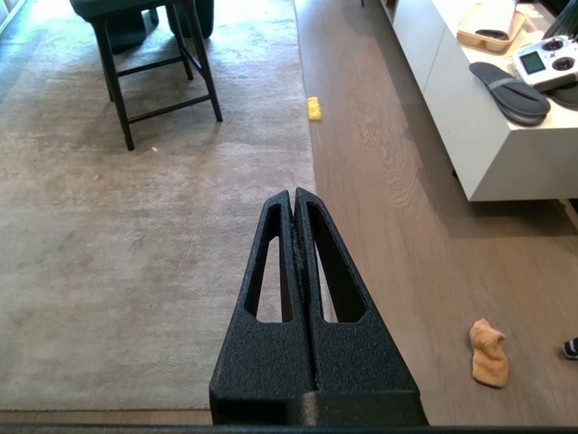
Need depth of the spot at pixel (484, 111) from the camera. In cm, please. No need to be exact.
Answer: 120 centimeters
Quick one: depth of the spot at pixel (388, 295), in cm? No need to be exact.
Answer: 121 centimeters
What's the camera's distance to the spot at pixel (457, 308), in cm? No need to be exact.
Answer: 119 centimeters
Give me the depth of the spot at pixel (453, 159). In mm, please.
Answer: 1429 millimeters
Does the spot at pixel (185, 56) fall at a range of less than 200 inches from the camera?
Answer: yes
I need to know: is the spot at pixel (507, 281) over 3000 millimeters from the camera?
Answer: no
